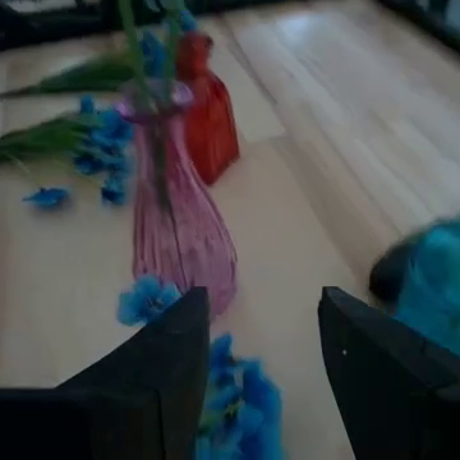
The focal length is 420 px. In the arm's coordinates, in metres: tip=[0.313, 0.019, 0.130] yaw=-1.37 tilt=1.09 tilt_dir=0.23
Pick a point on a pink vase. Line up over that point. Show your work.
Pink vase: pixel (183, 244)
Where the gripper would land: (268, 440)
Error right in the picture ≈ -0.040 m
Error up in the picture ≈ 0.087 m
Picture right, in the arm's axes = (cos(yaw), sin(yaw)) = (cos(-1.37), sin(-1.37)) = (0.199, -0.980)
Picture up, in the arm's axes = (-sin(yaw), cos(yaw)) = (0.980, 0.199)
Move = error right × picture right + error up × picture up = -0.040 × (0.199, -0.980) + 0.087 × (0.980, 0.199) = (0.077, 0.057) m
Goal = tip + move = (0.313, 0.019) + (0.077, 0.057) = (0.390, 0.076) m
Length of the move = √(0.077² + 0.057²) = 0.096 m
Lined up to begin with (within 0.02 m)? 0.096 ≥ 0.02, so no
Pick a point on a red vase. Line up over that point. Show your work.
Red vase: pixel (212, 141)
Where the gripper would land: (268, 440)
Error right in the picture ≈ -0.031 m
Error up in the picture ≈ 0.215 m
Picture right, in the arm's axes = (cos(yaw), sin(yaw)) = (cos(-1.37), sin(-1.37)) = (0.199, -0.980)
Picture up, in the arm's axes = (-sin(yaw), cos(yaw)) = (0.980, 0.199)
Move = error right × picture right + error up × picture up = -0.031 × (0.199, -0.980) + 0.215 × (0.980, 0.199) = (0.205, 0.073) m
Goal = tip + move = (0.313, 0.019) + (0.205, 0.073) = (0.518, 0.092) m
Length of the move = √(0.205² + 0.073²) = 0.218 m
Lined up to begin with (within 0.02 m)? 0.218 ≥ 0.02, so no
